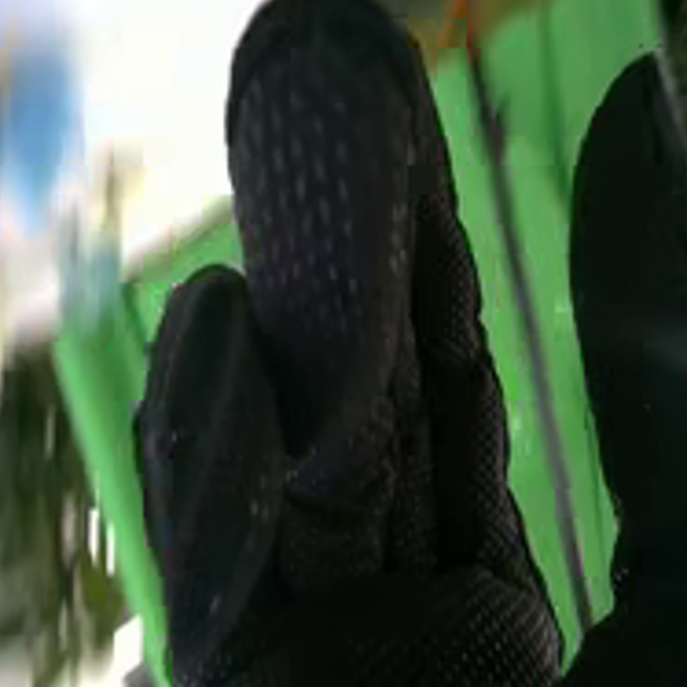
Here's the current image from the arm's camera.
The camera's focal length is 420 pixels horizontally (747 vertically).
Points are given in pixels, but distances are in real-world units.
[INFO] point (20, 652) → point (53, 508) length: 0.46m
[INFO] measured distance point (86, 619) to point (608, 5): 3.16m
[INFO] dist point (38, 394) to point (519, 75): 2.73m
[INFO] point (86, 619) camera depth: 2.57m
[INFO] point (38, 394) depth value: 2.48m
